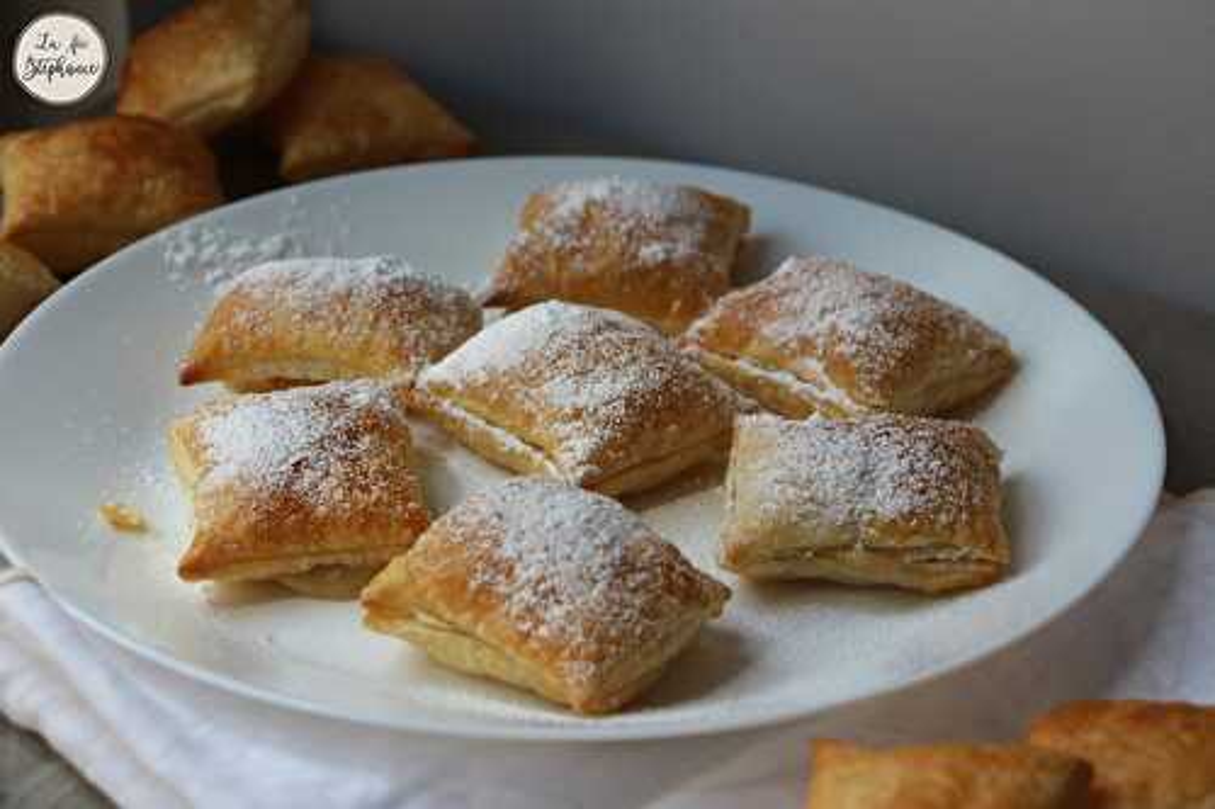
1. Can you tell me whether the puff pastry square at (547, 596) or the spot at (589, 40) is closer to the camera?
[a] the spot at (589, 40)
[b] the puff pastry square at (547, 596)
[b] the puff pastry square at (547, 596)
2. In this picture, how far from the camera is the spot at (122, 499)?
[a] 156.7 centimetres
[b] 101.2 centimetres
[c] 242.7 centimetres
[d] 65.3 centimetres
[d] 65.3 centimetres
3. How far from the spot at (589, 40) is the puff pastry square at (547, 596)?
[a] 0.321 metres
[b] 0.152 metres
[a] 0.321 metres
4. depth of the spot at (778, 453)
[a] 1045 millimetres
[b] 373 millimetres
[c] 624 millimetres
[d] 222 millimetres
[c] 624 millimetres
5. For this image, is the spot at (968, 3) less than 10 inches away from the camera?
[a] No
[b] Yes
[a] No
